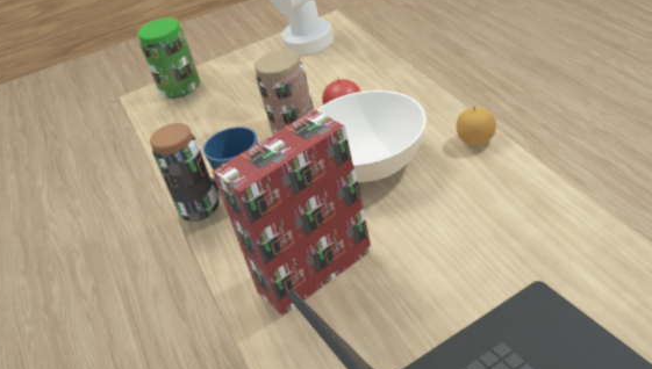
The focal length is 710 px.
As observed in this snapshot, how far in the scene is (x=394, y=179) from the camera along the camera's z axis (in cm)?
110.4

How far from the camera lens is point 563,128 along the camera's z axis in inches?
90.75

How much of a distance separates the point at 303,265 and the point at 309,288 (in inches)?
1.69

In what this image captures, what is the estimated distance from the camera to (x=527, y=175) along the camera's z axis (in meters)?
1.052

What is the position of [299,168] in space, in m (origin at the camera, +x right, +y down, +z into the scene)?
(-0.032, -0.019, 0.843)

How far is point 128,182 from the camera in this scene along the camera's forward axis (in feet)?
8.344

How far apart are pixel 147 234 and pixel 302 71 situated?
1.284 meters

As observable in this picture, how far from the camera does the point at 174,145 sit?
102.3cm

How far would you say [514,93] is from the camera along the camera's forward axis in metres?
2.505

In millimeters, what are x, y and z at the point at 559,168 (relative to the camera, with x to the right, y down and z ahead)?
(699, -47, 2160)

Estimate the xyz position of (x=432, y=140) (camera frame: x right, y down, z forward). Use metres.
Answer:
(0.173, -0.071, 1.159)

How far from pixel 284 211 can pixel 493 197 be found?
0.338 meters

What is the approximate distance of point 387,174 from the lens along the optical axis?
1066mm

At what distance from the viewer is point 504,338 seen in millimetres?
828

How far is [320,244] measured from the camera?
921 millimetres
